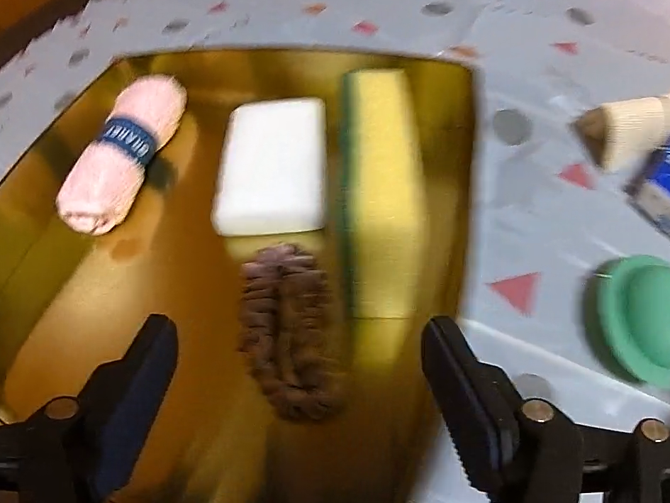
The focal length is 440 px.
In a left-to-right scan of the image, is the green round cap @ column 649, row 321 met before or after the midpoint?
after
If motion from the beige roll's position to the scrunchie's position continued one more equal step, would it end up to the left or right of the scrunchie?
left
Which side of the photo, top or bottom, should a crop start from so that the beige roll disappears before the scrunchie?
top
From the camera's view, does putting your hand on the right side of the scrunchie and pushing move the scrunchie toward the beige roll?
no
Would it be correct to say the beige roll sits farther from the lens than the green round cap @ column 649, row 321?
yes
